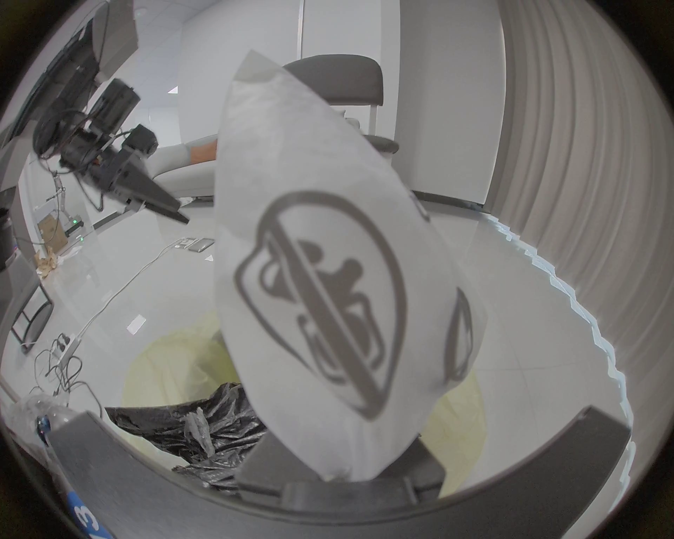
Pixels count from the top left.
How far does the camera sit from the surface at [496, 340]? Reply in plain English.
The depth of the surface at [496, 340] is 0.423 meters.
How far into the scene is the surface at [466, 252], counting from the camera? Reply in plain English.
The estimated depth of the surface at [466, 252] from the camera is 0.866 meters.
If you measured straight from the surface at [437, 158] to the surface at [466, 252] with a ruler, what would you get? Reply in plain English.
In the real scene, the surface at [437, 158] and the surface at [466, 252] are separated by 1.185 meters, point to point.
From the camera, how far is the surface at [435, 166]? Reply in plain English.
From the viewpoint of this photo, the surface at [435, 166] is 1.511 meters away.
